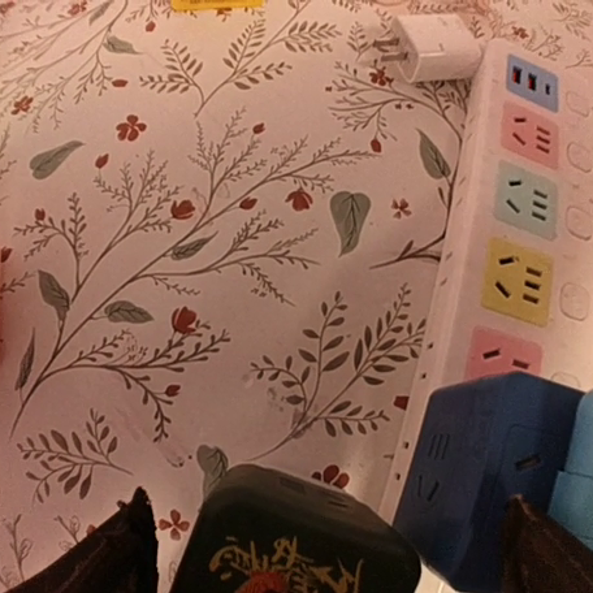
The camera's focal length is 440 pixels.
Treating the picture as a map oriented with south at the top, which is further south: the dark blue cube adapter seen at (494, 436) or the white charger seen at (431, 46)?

The white charger

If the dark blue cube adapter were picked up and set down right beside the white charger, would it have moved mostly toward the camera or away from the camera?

Away from the camera

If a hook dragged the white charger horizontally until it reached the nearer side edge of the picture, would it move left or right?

Right

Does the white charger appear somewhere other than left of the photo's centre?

Yes

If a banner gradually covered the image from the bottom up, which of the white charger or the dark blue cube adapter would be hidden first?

The dark blue cube adapter

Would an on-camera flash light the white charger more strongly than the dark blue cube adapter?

No

